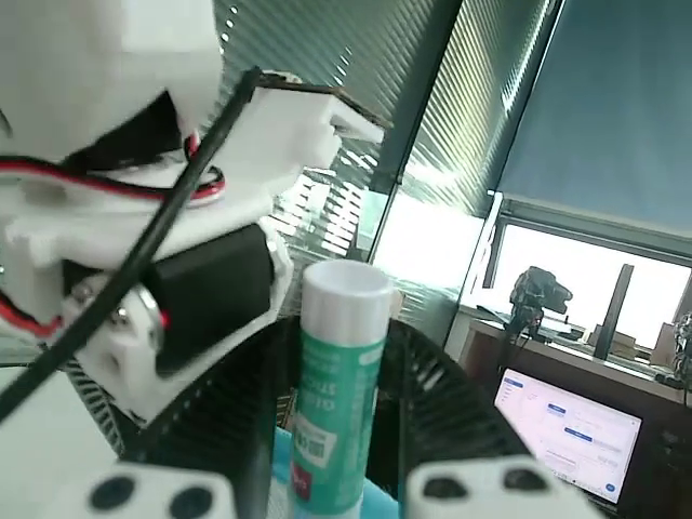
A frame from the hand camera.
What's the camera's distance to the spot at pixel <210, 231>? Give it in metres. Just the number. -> 0.104
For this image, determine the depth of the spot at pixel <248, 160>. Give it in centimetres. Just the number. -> 13.3
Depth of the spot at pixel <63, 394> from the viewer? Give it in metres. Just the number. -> 0.578
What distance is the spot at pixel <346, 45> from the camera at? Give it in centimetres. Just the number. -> 100.2
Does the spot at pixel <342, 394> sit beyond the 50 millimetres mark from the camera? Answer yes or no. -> yes
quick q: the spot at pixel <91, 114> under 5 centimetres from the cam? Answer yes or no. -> no
